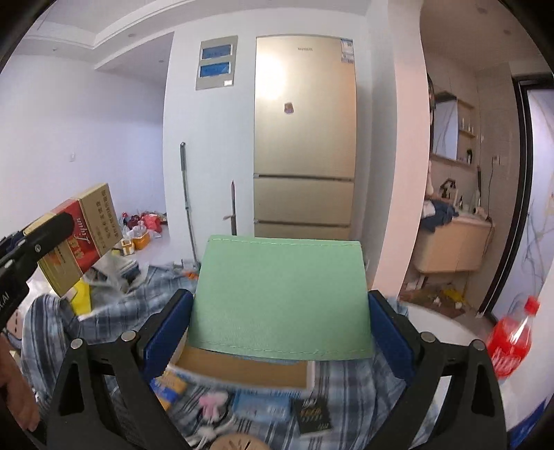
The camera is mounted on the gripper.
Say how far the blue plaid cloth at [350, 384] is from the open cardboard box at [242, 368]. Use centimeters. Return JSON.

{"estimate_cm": 18.5}

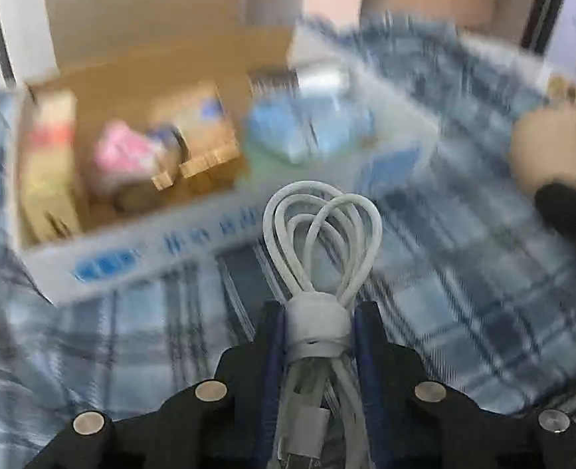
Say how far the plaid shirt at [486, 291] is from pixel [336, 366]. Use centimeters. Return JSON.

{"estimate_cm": 12.1}

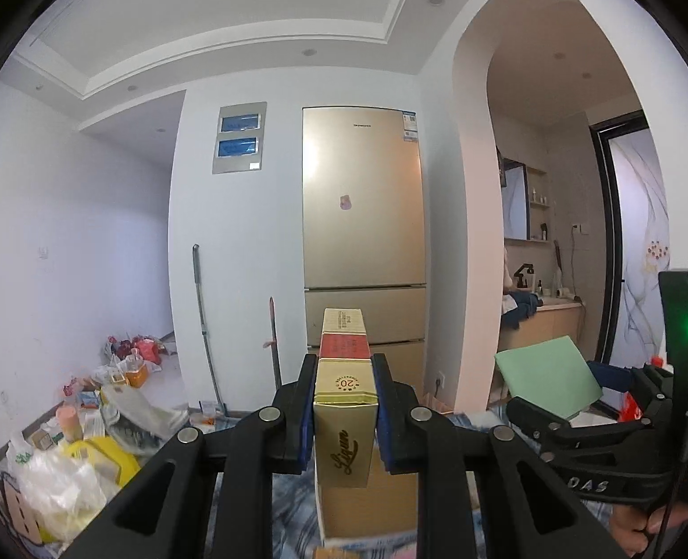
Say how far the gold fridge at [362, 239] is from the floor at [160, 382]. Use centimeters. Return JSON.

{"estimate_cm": 227.1}

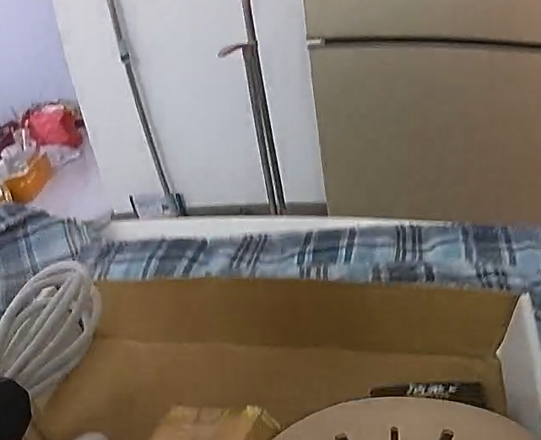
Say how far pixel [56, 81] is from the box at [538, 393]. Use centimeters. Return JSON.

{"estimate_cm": 351.3}

